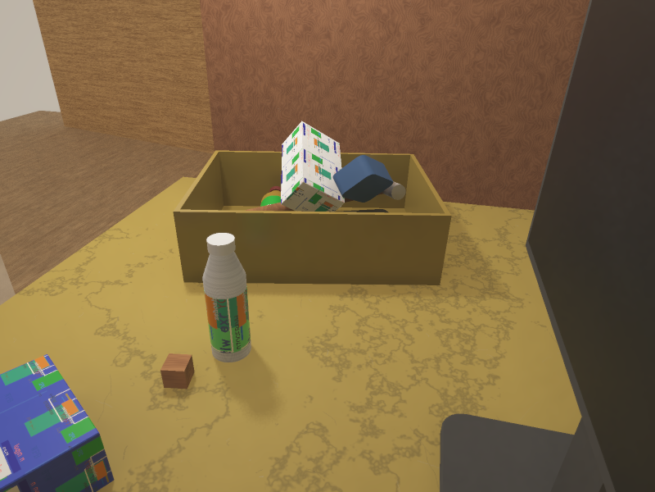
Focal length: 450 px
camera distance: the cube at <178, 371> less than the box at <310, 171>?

Yes

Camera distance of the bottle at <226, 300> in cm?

51cm or so.

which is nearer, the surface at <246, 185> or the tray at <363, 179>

The tray at <363, 179> is nearer.

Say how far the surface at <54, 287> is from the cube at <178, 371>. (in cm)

Somewhere around 32cm.

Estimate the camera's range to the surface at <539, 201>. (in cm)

51cm or so.

